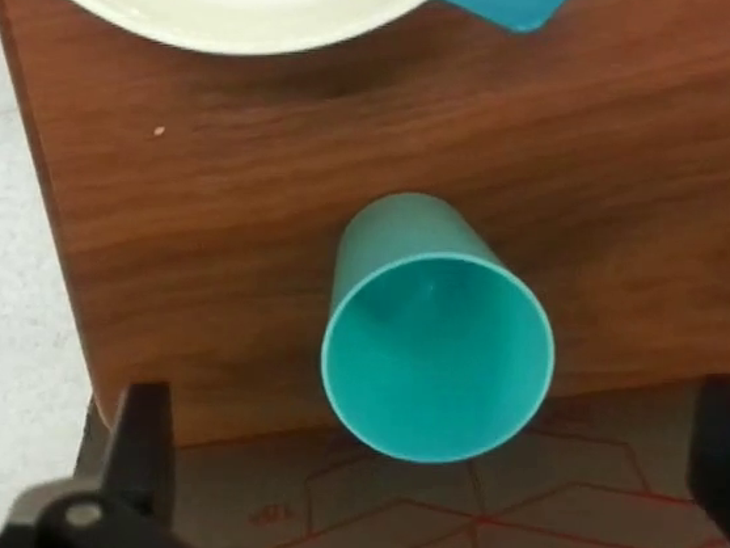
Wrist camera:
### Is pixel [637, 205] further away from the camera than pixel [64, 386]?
No

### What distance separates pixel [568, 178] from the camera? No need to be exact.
Roughly 27 centimetres from the viewpoint.

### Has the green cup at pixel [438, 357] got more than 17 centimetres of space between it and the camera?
Yes

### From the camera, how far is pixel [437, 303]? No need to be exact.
It's roughly 27 centimetres from the lens.

